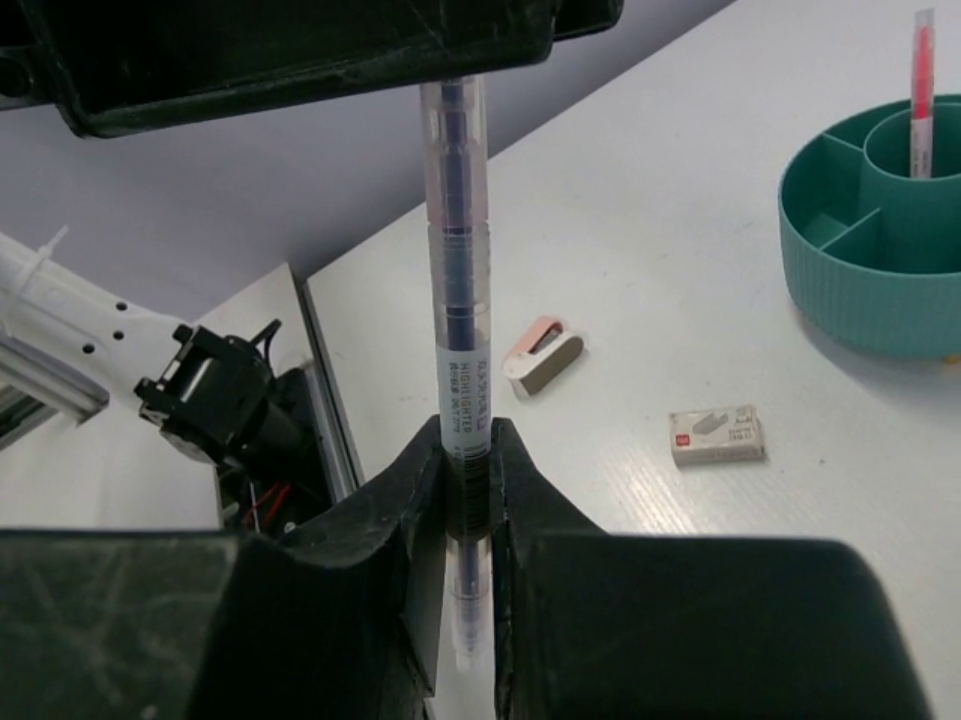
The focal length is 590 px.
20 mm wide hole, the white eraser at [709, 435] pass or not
No.
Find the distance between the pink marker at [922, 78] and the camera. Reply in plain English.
The distance between the lens and the pink marker at [922, 78] is 30.9 cm.
